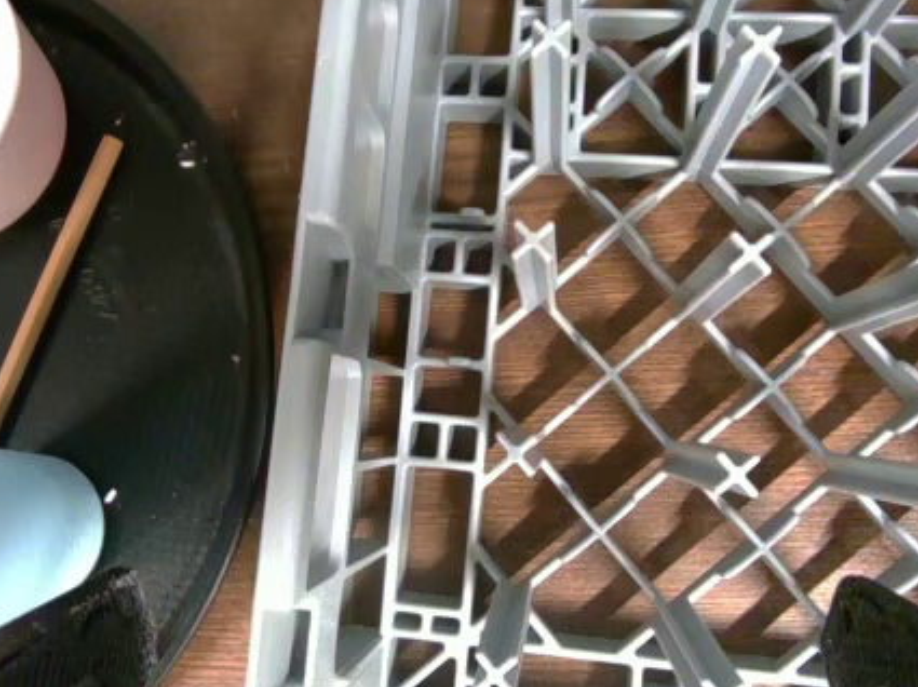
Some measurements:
### 30 centimetres forward along the gripper axis — would that still leave it short of the wooden stick near (106,156)?
No.

### If you want to line up with the wooden stick near (106,156), is it a left or a right move?
Left.

### To point directly at the wooden stick near (106,156), which way does the arm need to shift in the wrist camera view, upward or downward?
Up.

